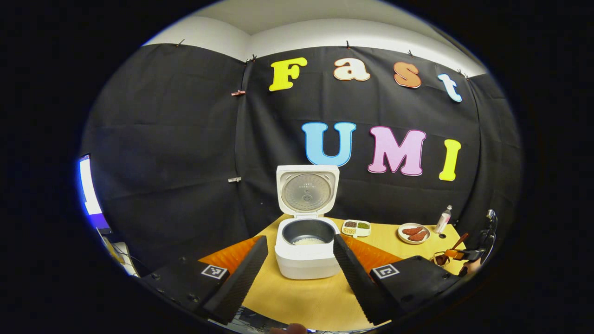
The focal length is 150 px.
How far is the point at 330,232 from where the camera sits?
0.53 meters

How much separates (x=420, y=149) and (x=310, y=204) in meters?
0.73

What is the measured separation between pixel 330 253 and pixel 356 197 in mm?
573

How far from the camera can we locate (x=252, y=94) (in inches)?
37.44

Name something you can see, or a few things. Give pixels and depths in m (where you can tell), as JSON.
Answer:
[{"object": "lit screen", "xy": [89, 188]}, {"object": "chopstick holder", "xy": [440, 258]}, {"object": "rice cooker", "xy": [307, 253], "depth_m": 0.360}]

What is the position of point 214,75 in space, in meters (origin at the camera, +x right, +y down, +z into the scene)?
(-0.596, -0.775, 0.717)

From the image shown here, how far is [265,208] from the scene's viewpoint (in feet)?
3.70

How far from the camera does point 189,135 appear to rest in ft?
2.23

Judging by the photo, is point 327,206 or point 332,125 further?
point 332,125

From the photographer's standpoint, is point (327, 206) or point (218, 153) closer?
point (327, 206)

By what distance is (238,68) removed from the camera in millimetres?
882

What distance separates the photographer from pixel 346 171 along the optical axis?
85.1 centimetres

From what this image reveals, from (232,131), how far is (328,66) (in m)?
0.86

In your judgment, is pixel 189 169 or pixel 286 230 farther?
pixel 189 169

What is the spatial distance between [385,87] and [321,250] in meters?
0.97

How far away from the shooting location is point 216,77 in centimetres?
73.4

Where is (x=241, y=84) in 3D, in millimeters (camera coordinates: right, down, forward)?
(-467, -808, 963)

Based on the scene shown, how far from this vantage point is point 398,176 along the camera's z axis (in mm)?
723
